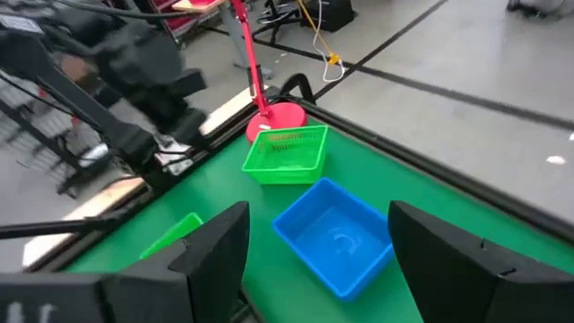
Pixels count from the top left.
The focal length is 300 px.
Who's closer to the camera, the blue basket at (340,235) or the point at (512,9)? blue basket at (340,235)
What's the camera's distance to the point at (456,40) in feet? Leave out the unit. 7
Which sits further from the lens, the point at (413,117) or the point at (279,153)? point at (413,117)
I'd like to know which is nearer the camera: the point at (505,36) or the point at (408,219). point at (408,219)
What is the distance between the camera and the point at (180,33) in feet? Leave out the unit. 14
